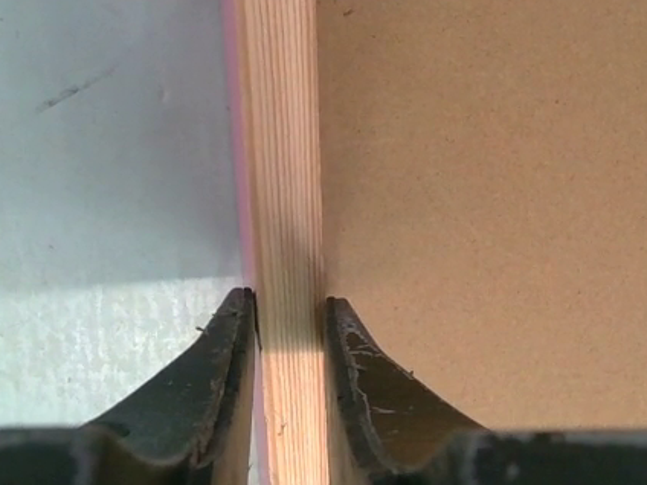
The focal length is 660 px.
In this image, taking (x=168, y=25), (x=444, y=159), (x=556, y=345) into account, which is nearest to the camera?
(x=168, y=25)

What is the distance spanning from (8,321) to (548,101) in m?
0.137

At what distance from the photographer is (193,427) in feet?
0.253

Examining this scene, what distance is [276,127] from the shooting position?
0.137 meters

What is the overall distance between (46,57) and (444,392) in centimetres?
13.0

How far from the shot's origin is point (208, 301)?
16.1cm

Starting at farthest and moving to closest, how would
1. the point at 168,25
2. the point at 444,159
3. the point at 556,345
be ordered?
the point at 556,345 → the point at 444,159 → the point at 168,25

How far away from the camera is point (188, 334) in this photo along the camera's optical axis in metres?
0.163

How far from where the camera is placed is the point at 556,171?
166 mm

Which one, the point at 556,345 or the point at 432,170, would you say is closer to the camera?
the point at 432,170

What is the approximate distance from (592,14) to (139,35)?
0.338ft

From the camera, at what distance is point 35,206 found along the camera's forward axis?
14.1 centimetres

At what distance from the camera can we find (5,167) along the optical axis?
136mm

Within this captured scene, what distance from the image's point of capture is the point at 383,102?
14.8 cm

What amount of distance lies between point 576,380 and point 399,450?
0.141m

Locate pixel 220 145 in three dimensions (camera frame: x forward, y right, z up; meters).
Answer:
(0.147, -0.023, 0.022)

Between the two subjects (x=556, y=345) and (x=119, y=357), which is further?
(x=556, y=345)

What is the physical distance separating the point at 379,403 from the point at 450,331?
0.301 ft

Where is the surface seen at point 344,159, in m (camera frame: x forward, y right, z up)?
(0.150, 0.005, 0.019)

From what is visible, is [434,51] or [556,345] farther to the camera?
[556,345]

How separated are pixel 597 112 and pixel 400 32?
2.20 inches

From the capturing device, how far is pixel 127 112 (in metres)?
0.139

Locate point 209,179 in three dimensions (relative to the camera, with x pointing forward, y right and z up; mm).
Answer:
(149, -26, 14)
